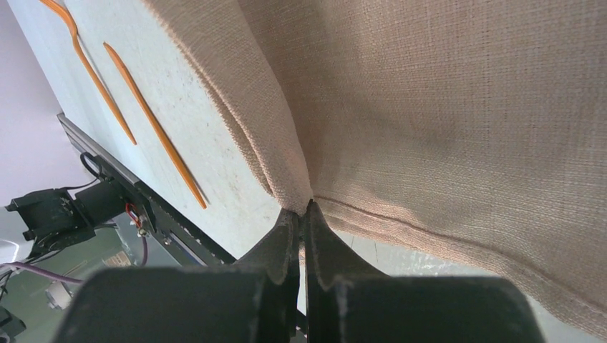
<question>Give me the range from the camera to the fork near [86, 64]. Use millimetres. Reply in plain English.</question>
<answer>Roughly 345 mm from the viewpoint.</answer>
<question>Give me the range from the camera to the knife near [156, 127]. Use millimetres. Reply in plain English.</question>
<answer>Roughly 300 mm from the viewpoint.</answer>
<question>Give me the range from the camera to the spot at [25, 130]. Use millimetres. Reply in plain English.</question>
<answer>Roughly 641 mm from the viewpoint.</answer>
<question>Give me the range from the camera to the spot at [102, 138]. Use millimetres. Reply in plain English.</question>
<answer>Roughly 490 mm from the viewpoint.</answer>
<question>Give me the range from the camera to the spot at [460, 215]. Use millimetres. Reply in plain English.</question>
<answer>Roughly 122 mm from the viewpoint.</answer>
<question>Give me the range from the camera to the spot at [572, 196]. Use millimetres. Reply in plain English.</question>
<answer>Roughly 92 mm from the viewpoint.</answer>
<question>What is the depth value of the spot at [25, 31] in millimetres? Reply in plain English.</question>
<answer>Approximately 503 mm.</answer>
